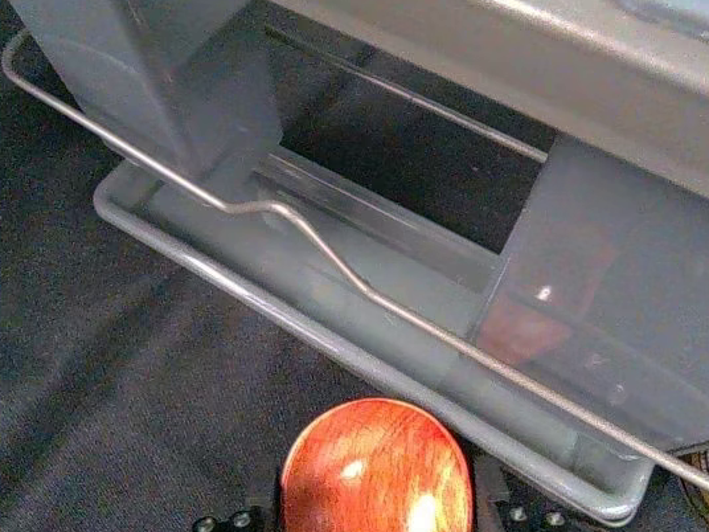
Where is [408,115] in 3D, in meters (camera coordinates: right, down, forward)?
(0.027, -0.075, 0.265)

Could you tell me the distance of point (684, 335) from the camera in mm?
89

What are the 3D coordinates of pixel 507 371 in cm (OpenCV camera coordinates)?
(3.6, 2.5, 12.2)

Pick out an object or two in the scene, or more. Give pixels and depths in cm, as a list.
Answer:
- round bowl [376, 490]: 17.1 cm

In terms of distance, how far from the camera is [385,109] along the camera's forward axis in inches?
10.53

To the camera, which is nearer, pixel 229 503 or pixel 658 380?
pixel 658 380

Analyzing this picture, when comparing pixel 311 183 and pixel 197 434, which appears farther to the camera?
pixel 311 183

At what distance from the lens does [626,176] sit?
72mm

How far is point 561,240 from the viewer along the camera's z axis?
89 millimetres

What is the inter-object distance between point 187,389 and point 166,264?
56 millimetres

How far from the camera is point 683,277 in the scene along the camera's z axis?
7.9 cm

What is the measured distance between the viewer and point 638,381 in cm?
11.0

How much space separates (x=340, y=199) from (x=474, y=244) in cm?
5.9

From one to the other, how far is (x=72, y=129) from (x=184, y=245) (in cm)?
10.3

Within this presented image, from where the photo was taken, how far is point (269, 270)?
217 mm

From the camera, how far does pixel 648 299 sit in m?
0.088

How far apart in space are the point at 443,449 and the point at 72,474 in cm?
13.6

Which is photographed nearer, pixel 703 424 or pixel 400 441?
pixel 703 424
